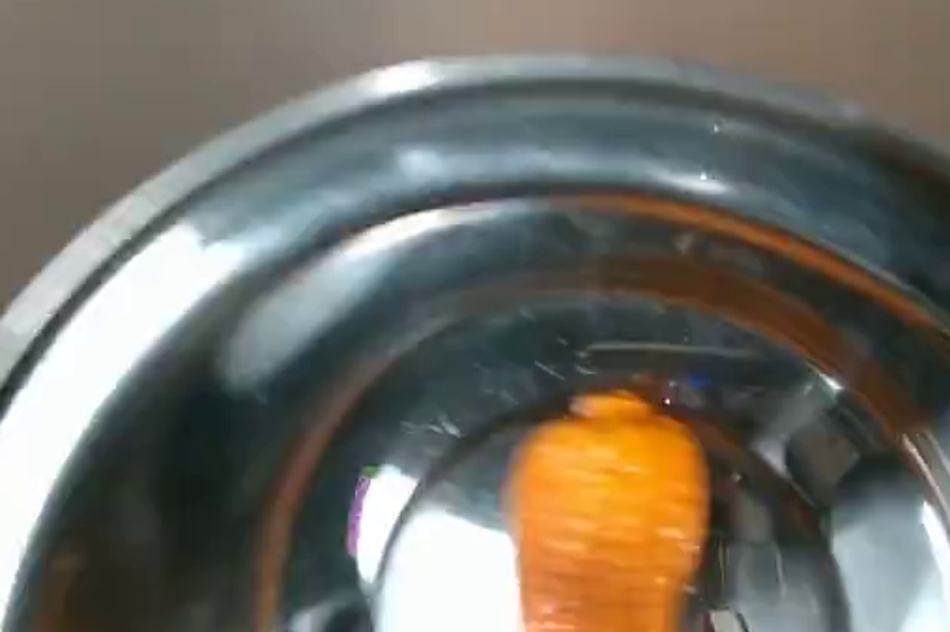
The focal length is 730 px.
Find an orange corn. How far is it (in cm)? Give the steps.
Position in the image: (608, 563)
Edges: (519, 605), (684, 609)
Apparent size = sqrt((684 - 519)^2 + (609 - 605)^2) = 165 px
Actual size: about 3.8 cm
Depth = focal length * actual size / apparent size = 730 * 3.8 / 165 = 16.8 cm
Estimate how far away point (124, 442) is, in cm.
15.8
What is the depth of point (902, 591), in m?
0.193
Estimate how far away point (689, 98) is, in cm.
14.8
